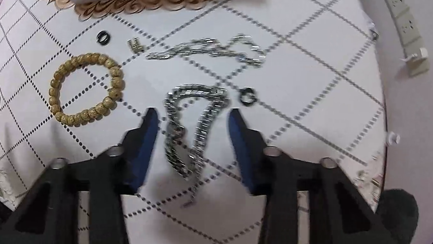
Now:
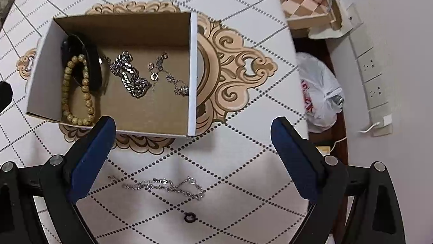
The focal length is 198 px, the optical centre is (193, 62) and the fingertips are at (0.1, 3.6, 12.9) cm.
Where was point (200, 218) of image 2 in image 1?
[262, 99]
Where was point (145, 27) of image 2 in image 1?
out of view
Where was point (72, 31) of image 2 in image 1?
out of view
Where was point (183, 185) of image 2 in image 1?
[234, 45]
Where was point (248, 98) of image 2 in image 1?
out of view
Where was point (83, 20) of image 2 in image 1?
out of view
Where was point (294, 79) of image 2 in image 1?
out of view
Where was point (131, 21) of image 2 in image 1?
out of view
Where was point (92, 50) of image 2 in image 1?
out of view
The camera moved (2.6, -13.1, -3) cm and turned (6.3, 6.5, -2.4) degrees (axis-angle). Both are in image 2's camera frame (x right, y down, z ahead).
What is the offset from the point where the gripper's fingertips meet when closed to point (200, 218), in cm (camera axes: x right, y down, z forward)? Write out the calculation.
In image 1: (262, 99)
Lens distortion: too large to triangulate
Depth ≈ 17.2 cm
Right of the camera ≈ 0.9 cm
Down from the camera ≈ 17.6 cm
Offset = (right, down, depth) - fingertips = (0.9, 17.6, 17.2) - (0.1, 3.6, 12.9) = (0.8, 14.0, 4.3) cm
Between the fingers? no
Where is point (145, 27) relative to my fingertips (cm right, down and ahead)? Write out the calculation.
In image 1: out of view, so can't triangulate
Depth ≈ 21.6 cm
Right of the camera ≈ -5.4 cm
Down from the camera ≈ -4.0 cm
Offset = (right, down, depth) - fingertips = (-5.4, -4.0, 21.6) - (0.1, 3.6, 12.9) = (-5.5, -7.6, 8.7) cm
Between the fingers? no
